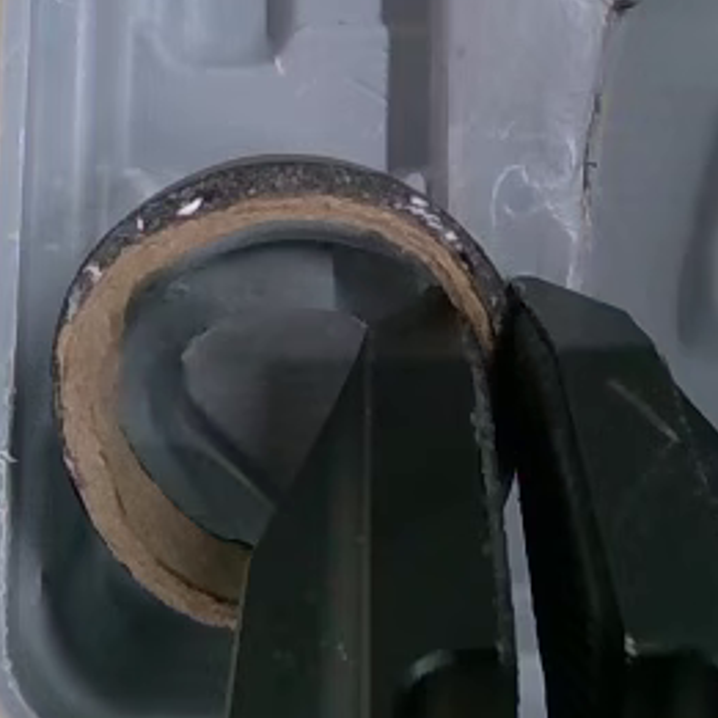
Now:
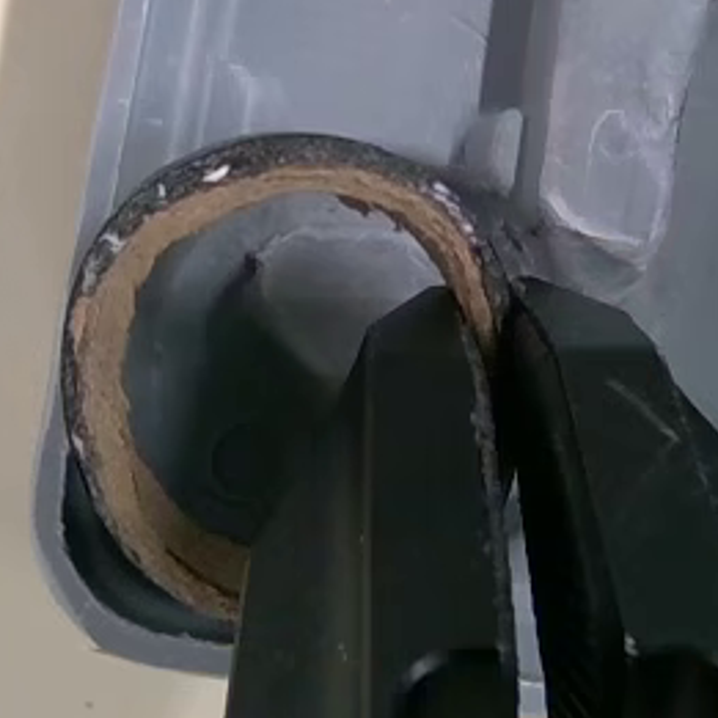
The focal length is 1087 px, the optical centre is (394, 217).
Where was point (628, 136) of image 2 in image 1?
[531, 190]
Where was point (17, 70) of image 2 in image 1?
out of view
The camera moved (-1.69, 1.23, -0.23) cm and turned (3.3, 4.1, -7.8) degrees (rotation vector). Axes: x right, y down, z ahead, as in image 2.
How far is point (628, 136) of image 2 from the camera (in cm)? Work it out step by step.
Match in image 1: (531, 190)
Lens distortion: small
With the camera's turn undone = (531, 190) rotated by (-3.3, -4.1, 7.8) degrees = (451, 266)
Disparity in x = 451 - 628 = -177 px
Pixels from centre = 451 - 394 = 57 px
Depth = (focal length * move right - pixels from centre * move ahead) / disparity = (1087 * (-1.69) - 57 * (-0.23)) / (-177) = (-1837.03 - (-13.11)) / (-177) = -1823.92 / (-177) = 10.3 cm
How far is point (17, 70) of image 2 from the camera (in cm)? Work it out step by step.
Match in image 1: out of view, so can't triangulate
Estimated depth ~ 11.2 cm
